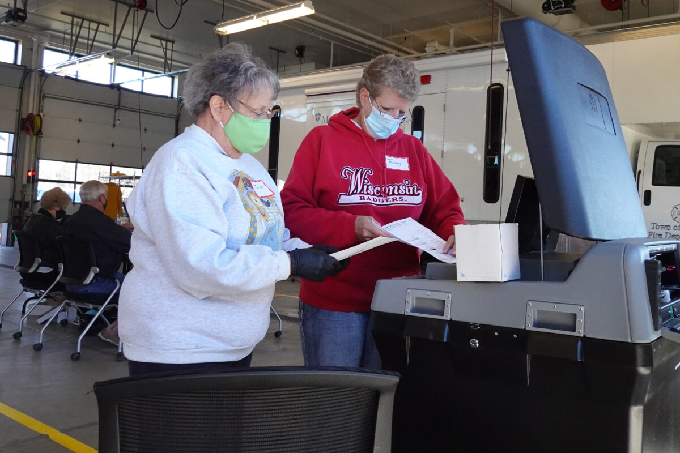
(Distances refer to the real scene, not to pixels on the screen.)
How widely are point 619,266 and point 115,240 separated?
14.2 ft

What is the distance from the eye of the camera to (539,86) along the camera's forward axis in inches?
48.3

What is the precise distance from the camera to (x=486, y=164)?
17.9 feet

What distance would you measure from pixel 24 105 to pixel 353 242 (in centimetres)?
1637

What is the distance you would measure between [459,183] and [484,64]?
1093 mm

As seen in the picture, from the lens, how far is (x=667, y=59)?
4.96m

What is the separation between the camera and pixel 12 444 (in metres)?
2.73

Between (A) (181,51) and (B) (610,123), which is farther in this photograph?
(A) (181,51)

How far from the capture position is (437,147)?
19.1ft

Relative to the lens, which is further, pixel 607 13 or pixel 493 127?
pixel 607 13

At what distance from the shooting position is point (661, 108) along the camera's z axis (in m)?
5.07

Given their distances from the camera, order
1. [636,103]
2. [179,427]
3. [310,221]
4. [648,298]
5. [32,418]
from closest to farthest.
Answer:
[179,427] → [648,298] → [310,221] → [32,418] → [636,103]

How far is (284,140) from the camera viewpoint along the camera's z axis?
23.3 feet

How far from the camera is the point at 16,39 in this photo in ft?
50.4

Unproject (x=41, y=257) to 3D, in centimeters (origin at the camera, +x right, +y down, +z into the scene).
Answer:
(-263, 28, 530)

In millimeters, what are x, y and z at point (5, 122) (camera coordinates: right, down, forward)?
(-8489, -2642, 15250)

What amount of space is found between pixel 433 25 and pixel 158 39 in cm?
706

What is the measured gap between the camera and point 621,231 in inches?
54.4

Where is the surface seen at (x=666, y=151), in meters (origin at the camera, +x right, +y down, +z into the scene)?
(3.18, -0.73, 5.84)

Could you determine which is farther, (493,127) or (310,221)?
(493,127)

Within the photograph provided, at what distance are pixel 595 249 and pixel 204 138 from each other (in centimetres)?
88

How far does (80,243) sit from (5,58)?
529 inches

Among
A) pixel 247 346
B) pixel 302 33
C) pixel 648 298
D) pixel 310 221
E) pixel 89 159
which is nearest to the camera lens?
pixel 648 298
